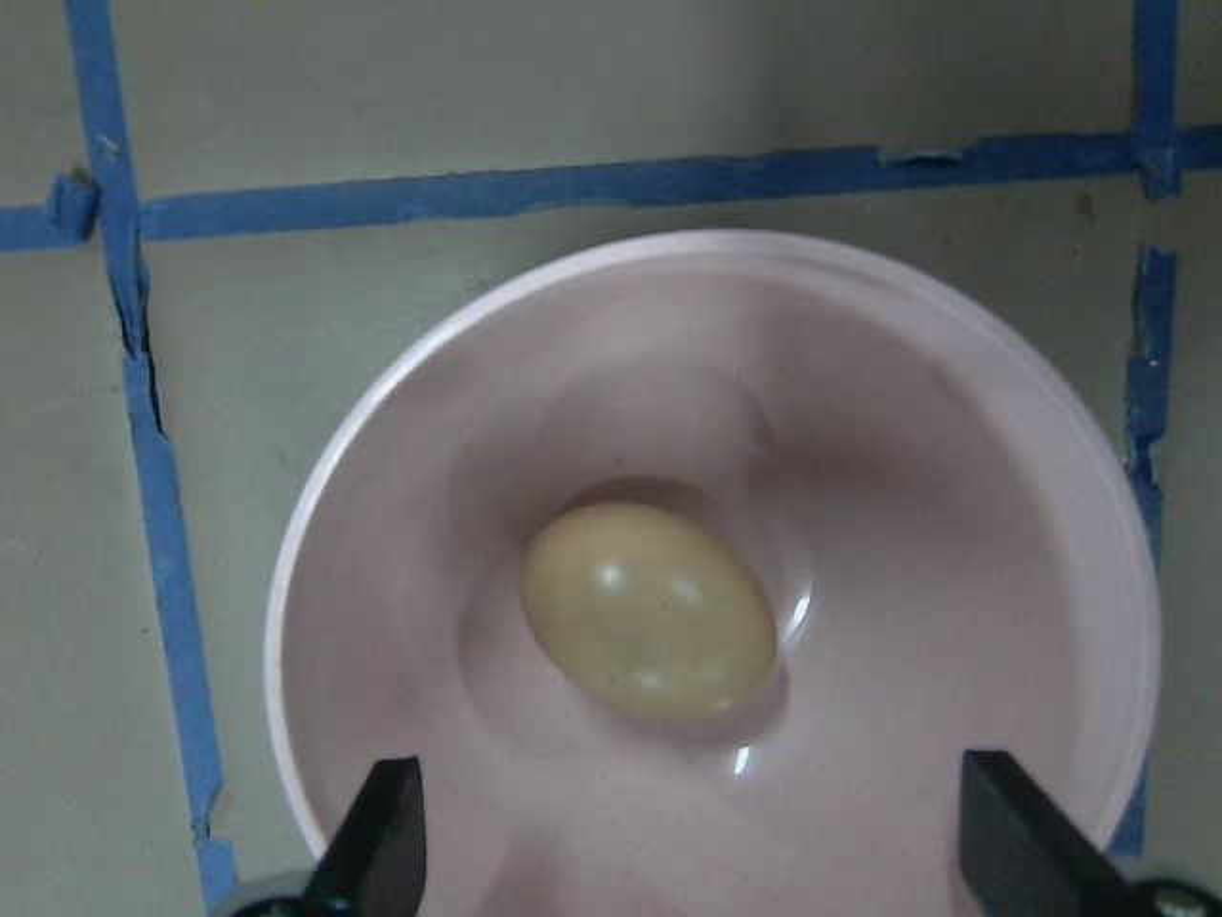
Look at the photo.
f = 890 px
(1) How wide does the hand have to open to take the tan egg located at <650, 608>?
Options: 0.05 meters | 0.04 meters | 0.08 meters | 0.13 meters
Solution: 0.05 meters
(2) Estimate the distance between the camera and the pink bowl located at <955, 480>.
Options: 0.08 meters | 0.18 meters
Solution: 0.18 meters
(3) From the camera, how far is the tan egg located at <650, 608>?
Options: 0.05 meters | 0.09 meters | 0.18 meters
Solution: 0.18 meters
